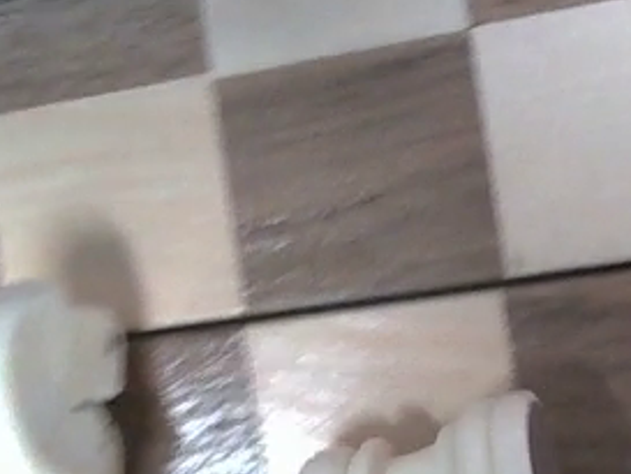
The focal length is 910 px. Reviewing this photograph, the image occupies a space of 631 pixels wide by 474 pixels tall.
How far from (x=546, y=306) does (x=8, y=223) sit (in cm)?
6.6

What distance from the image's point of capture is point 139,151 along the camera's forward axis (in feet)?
0.37

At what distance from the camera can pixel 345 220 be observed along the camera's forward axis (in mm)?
104

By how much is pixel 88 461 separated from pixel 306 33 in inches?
2.08

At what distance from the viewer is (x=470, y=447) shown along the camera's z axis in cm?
8.7

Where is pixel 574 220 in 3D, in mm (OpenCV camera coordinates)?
(28, -2, 96)

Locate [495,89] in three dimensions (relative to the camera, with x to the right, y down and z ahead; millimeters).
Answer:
(20, -16, 99)

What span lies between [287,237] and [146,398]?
2.6 centimetres

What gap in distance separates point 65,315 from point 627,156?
63 mm

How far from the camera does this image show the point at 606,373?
0.10m

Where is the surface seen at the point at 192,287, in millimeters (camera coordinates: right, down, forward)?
(-14, 6, 109)

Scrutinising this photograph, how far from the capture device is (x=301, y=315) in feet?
0.35

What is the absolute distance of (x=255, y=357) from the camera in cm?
10.7

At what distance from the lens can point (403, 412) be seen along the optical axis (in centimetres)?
10.2

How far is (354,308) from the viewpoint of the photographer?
0.339 feet

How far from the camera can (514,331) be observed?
0.321 feet
